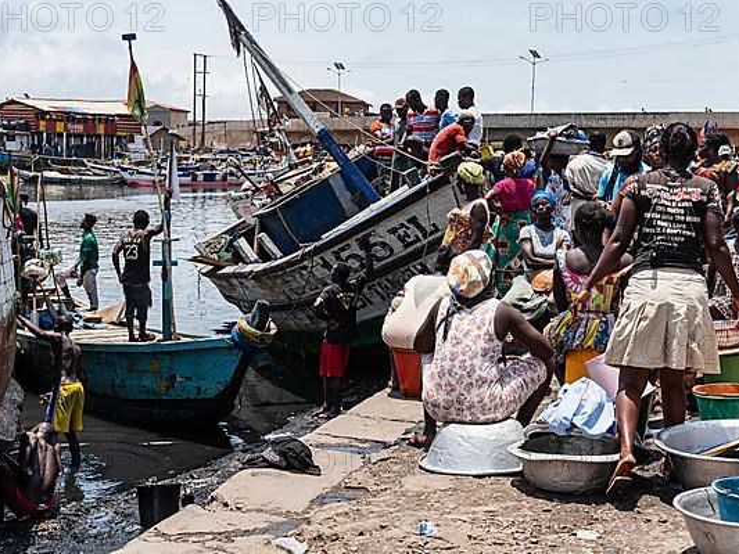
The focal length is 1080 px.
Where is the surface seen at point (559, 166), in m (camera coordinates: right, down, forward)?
(1.71, -0.99, 9.68)

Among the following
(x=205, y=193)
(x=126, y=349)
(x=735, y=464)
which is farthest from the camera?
(x=205, y=193)

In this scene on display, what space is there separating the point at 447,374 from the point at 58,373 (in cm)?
424

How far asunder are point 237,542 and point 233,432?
5.72 m

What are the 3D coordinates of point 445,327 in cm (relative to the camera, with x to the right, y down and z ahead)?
(40, 27, 572)

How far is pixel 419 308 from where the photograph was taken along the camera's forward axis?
739 centimetres

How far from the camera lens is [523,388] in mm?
5667

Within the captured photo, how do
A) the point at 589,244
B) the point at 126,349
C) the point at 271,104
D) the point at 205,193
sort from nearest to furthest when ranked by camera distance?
the point at 589,244 → the point at 126,349 → the point at 271,104 → the point at 205,193

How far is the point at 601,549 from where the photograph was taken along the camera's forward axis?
14.4 ft

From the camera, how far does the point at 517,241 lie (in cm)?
924

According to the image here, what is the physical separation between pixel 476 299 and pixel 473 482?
945 millimetres

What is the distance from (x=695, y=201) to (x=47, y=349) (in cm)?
854

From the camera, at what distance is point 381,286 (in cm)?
1173

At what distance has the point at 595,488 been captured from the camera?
16.5 ft

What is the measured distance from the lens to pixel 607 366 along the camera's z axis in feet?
17.6

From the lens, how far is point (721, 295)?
292 inches

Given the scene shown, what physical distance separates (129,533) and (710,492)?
4.25 m

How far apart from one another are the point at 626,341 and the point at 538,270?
3163 millimetres

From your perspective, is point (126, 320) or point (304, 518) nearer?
point (304, 518)

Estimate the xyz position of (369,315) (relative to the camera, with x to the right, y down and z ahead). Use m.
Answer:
(0.00, 0.42, 12.03)

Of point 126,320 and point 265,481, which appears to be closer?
point 265,481

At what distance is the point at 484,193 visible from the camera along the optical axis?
10.2m

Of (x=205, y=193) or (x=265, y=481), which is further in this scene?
(x=205, y=193)
